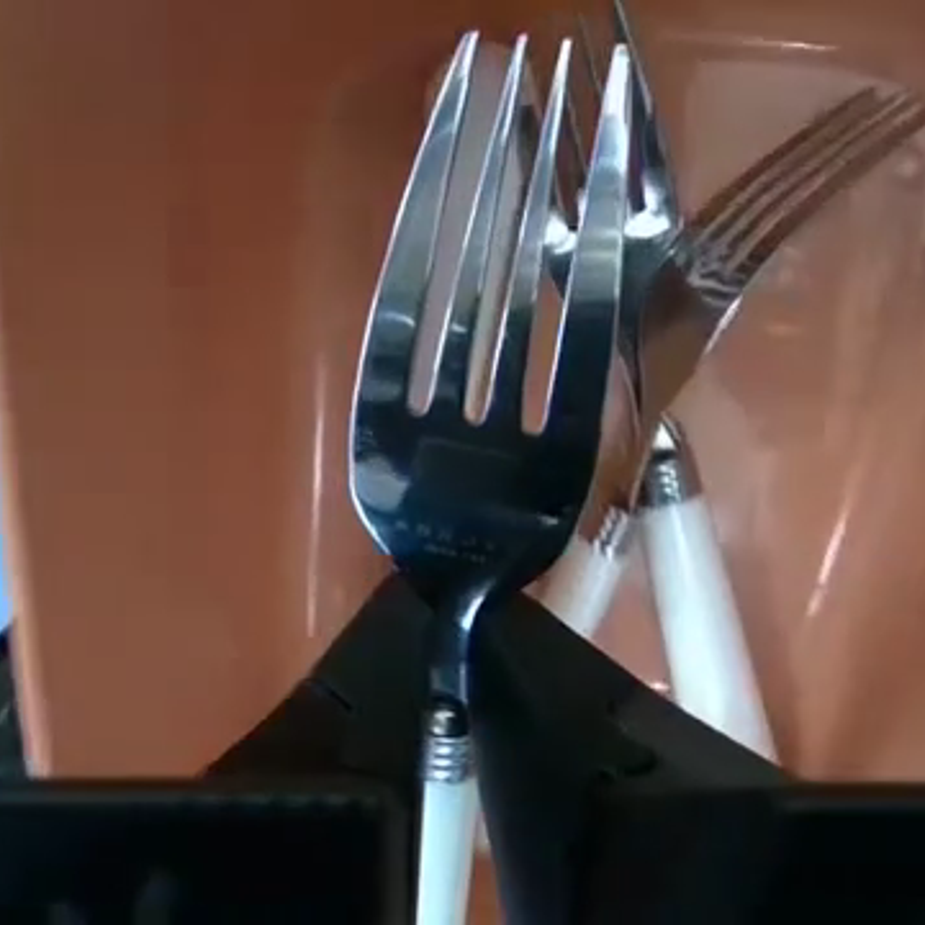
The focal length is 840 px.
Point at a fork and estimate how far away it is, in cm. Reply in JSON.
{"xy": [466, 486], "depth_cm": 9.4}
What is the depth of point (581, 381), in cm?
9.4
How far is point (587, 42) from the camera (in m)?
0.14
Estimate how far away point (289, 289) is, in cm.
15.4
